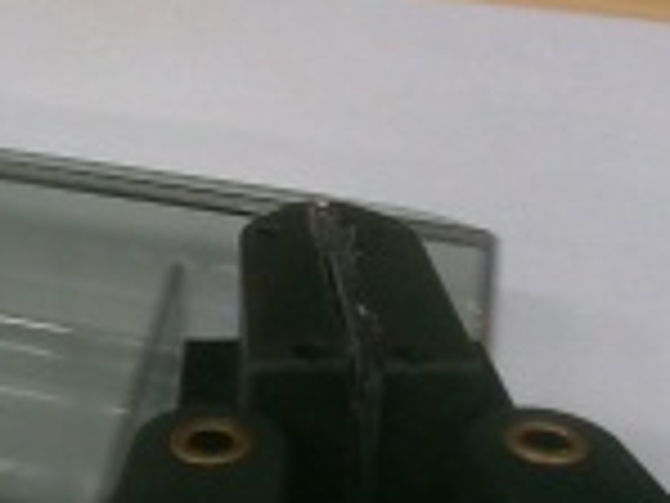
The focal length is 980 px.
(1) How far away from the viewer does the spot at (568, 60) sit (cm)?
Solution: About 28.9 cm
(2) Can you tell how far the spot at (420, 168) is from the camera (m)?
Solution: About 0.260 m
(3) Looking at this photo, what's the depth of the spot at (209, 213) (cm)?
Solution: About 19.1 cm
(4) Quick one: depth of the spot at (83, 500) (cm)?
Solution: About 19.6 cm
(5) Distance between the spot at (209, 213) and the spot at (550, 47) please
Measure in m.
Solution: About 0.144 m
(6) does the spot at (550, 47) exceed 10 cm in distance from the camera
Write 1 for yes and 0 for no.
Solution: 1
